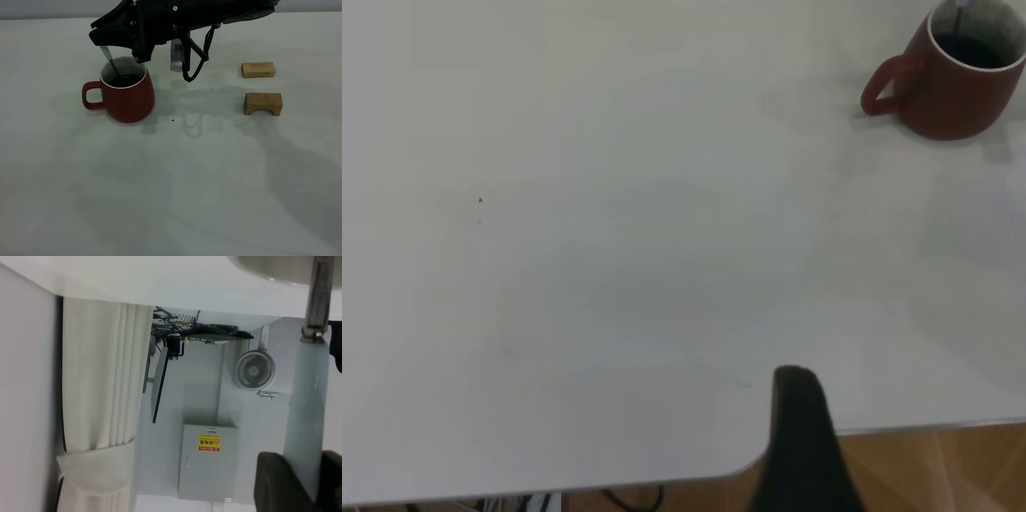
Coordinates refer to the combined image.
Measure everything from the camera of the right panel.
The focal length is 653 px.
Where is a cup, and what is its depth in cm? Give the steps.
Pixel: (962, 80)
Endpoints: (914, 36), (998, 116)
Span in the image = sqrt((998 - 914)^2 + (116 - 36)^2) = 116 px
Real span ≈ 9.7 cm
Depth = focal length * real span / span in the image = 653 * 9.7 / 116 = 54.6 cm
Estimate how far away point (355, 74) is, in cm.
60.6
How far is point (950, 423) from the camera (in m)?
0.47
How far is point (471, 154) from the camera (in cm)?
56.6
